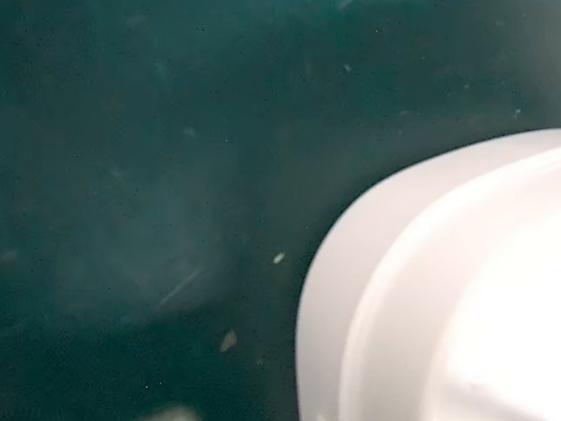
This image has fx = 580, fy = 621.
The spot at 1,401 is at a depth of 89 mm.
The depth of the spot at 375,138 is 101 mm.
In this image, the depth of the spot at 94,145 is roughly 85 mm.
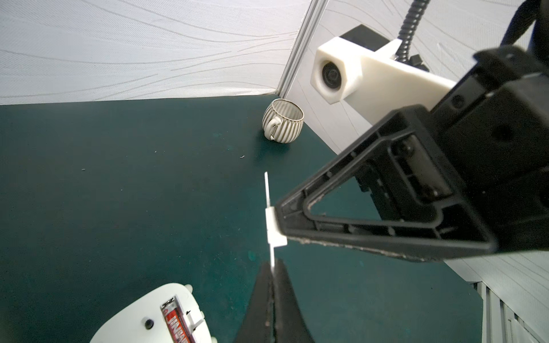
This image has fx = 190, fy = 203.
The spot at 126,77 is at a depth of 392 mm.
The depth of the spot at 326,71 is 129 mm.
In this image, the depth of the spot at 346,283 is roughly 317 mm.
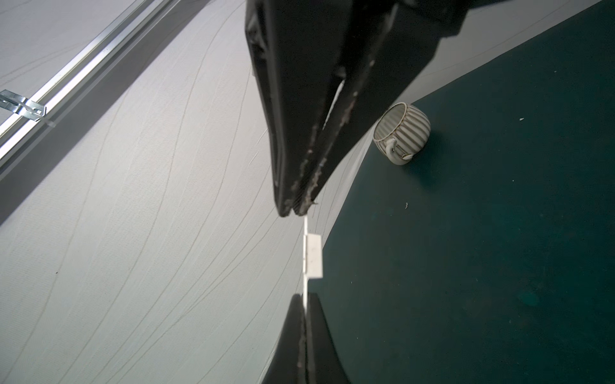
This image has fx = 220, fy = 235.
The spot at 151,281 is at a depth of 431 mm.
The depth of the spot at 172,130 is 466 mm.
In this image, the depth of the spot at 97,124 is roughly 414 mm.
